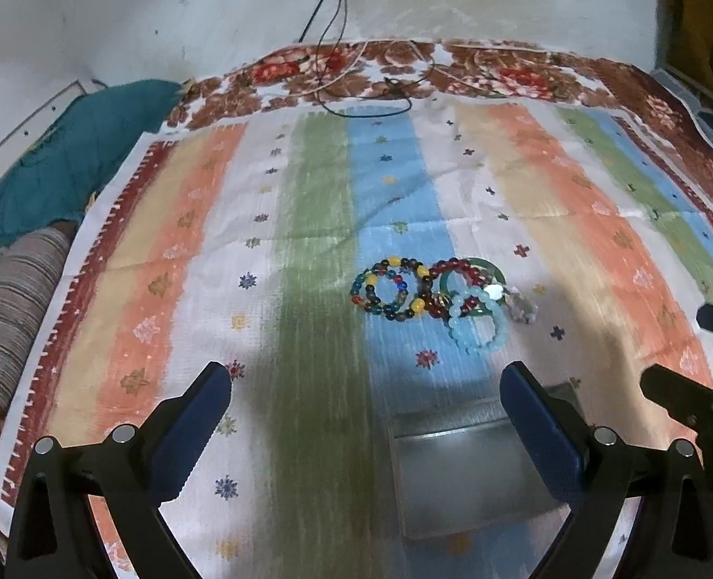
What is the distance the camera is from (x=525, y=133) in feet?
1.806

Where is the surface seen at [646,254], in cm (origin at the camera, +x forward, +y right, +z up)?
(34.8, 42.5, 4.5)

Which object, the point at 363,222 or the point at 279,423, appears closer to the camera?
the point at 279,423

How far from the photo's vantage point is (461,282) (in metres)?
0.354

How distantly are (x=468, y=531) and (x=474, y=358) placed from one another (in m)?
0.163

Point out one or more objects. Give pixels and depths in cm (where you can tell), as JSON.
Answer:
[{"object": "striped cloth", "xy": [305, 253], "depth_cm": 40.0}, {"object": "teal pillow", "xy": [68, 170]}, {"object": "striped bolster", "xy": [2, 311]}]

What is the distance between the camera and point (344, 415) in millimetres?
274

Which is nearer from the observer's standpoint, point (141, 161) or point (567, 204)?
point (567, 204)

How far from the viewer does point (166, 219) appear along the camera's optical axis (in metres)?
0.474

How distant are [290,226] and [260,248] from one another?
0.169 feet

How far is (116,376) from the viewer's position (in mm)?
304

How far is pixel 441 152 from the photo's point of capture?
0.512 meters

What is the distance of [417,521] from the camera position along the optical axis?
0.693ft

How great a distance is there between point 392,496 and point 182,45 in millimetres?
1180

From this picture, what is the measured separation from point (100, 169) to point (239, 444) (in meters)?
0.664

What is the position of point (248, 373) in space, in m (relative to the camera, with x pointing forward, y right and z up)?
(0.305, -0.105, -0.082)

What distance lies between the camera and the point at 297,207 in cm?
45.5

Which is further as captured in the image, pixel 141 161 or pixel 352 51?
pixel 352 51
